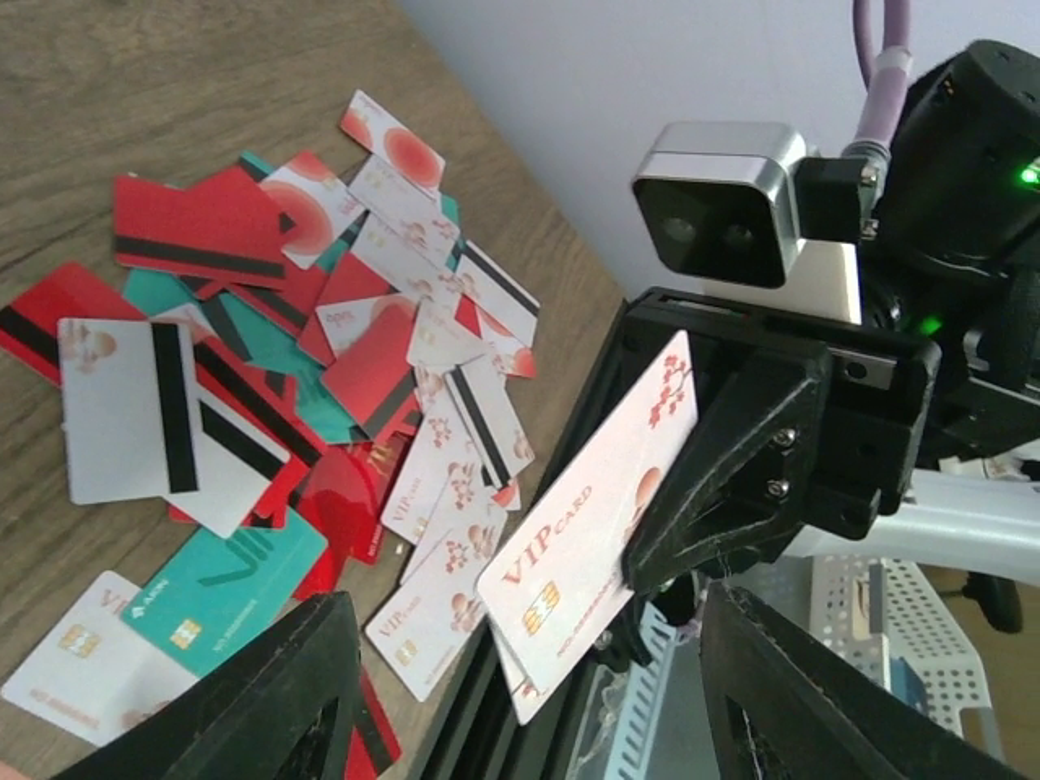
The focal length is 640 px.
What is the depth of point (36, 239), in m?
0.291
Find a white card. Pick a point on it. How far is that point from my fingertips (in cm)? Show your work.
Where the fingertips would meet: pixel (530, 627), depth ~ 9.5 cm
White card: pixel (127, 372), depth ~ 29.5 cm
Forward = object depth - fingertip depth = 29.5 - 9.5 = 20.0 cm
Right of the fingertips ~ -18.7 cm
Down from the fingertips ~ -4.5 cm
Distance = sqrt(forward**2 + right**2 + down**2) = sqrt(20.0**2 + (-18.7)**2 + (-4.5)**2) = 27.7 cm
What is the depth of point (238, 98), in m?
0.399
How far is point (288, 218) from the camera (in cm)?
39.0
